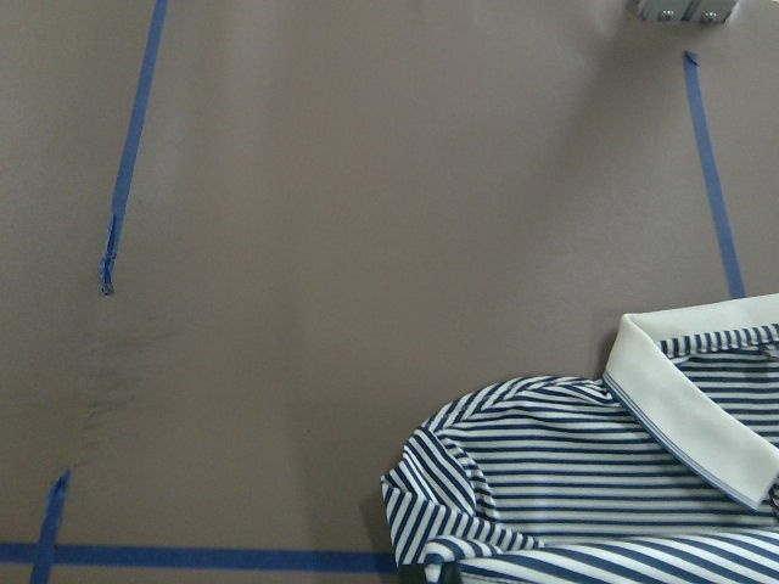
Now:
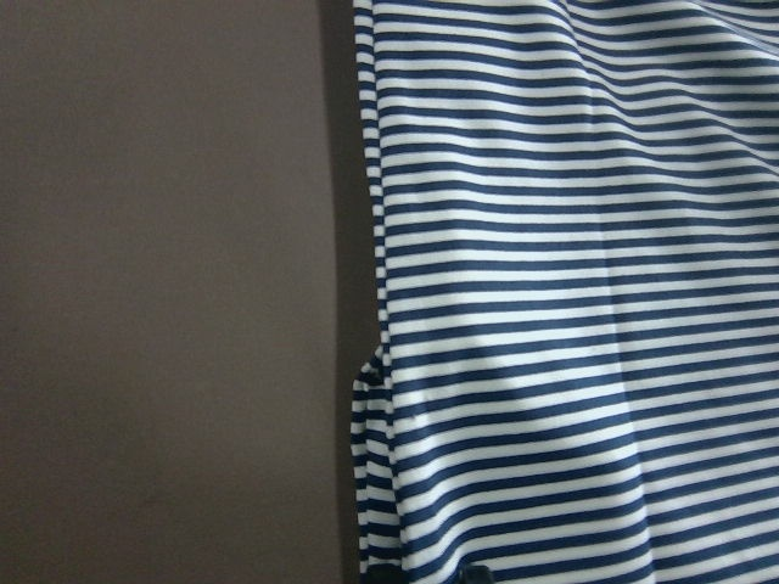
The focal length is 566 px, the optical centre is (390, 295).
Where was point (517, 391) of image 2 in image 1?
out of view
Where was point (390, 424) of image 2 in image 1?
out of view
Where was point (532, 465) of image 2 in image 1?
out of view
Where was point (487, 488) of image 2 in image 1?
out of view
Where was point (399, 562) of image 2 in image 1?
out of view
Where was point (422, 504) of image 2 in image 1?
out of view
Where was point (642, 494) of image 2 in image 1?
out of view
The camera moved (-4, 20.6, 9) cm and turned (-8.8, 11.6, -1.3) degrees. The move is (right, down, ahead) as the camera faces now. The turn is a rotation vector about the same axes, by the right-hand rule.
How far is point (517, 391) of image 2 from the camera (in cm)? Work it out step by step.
Match in image 1: out of view, so can't triangulate
Depth ≈ 18.9 cm
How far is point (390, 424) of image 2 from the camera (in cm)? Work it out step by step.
Match in image 1: out of view, so can't triangulate
Depth ≈ 18.0 cm
